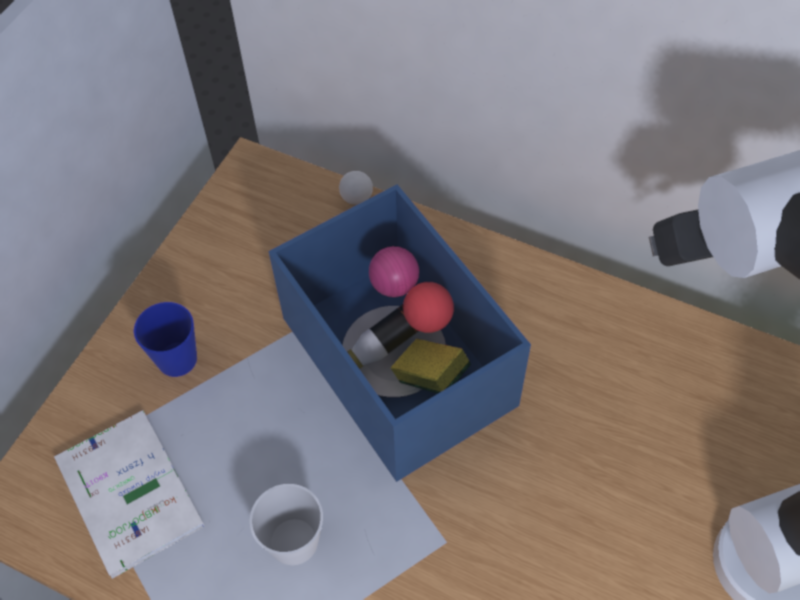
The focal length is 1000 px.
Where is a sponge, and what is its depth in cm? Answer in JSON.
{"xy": [430, 366], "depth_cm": 131.8}
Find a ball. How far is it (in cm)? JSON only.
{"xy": [428, 307], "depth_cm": 129.1}
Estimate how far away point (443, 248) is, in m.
1.302
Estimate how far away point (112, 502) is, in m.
1.286
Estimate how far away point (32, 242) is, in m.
1.362
